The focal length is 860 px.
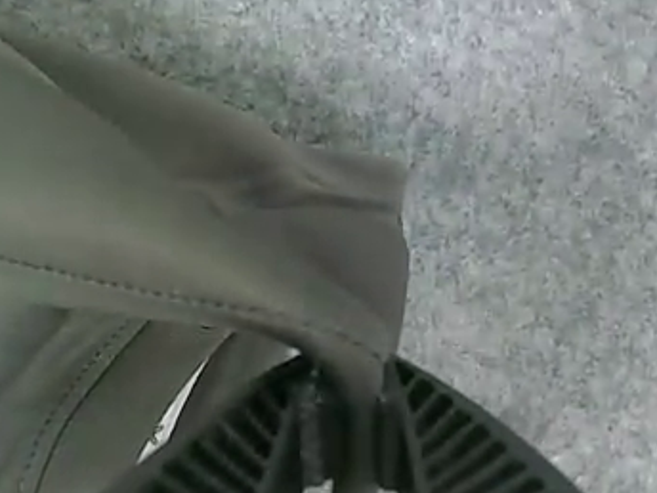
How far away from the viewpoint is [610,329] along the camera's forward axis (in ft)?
0.90

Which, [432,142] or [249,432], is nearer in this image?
[249,432]

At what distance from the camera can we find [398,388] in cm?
12.0

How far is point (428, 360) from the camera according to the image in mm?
260

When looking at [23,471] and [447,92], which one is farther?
[447,92]

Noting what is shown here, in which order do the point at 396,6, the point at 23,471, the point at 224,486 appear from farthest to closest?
the point at 396,6 → the point at 23,471 → the point at 224,486

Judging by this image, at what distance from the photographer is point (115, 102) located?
0.675ft

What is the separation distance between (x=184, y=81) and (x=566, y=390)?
5.95 inches

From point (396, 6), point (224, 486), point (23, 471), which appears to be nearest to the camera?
point (224, 486)

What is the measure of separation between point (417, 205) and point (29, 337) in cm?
11.1

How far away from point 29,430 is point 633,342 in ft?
0.60

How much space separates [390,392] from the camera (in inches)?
4.76

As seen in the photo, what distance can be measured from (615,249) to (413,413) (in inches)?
7.09

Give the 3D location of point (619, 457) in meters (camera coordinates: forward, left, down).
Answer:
(0.279, -0.096, 0.070)

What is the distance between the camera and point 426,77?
0.25 metres

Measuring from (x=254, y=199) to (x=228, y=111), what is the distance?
2.3 centimetres

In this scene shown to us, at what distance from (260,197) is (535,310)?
105mm

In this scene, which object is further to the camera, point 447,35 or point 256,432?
point 447,35

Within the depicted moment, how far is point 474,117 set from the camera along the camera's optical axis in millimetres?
258

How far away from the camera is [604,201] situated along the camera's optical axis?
0.890ft

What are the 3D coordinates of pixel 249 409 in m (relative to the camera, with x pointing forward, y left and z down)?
(0.115, 0.010, 0.021)

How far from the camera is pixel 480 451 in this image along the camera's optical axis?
10.4cm

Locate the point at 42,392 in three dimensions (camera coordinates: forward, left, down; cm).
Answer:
(21.9, 6.9, 3.5)
